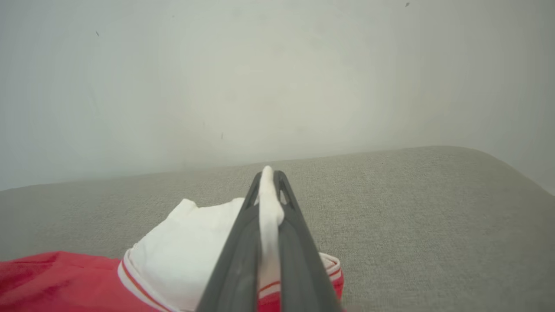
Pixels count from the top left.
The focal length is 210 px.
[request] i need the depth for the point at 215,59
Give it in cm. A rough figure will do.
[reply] Roughly 41 cm from the viewpoint.
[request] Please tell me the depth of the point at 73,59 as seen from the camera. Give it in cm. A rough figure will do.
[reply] It's 42 cm away.
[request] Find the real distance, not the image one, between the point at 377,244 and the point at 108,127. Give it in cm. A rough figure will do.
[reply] roughly 61 cm
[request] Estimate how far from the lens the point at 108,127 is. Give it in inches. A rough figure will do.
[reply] It's roughly 20 in from the lens.
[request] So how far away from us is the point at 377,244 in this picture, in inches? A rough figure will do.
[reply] Roughly 8 in from the viewpoint.
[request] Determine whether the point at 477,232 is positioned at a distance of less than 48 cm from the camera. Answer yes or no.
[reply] yes
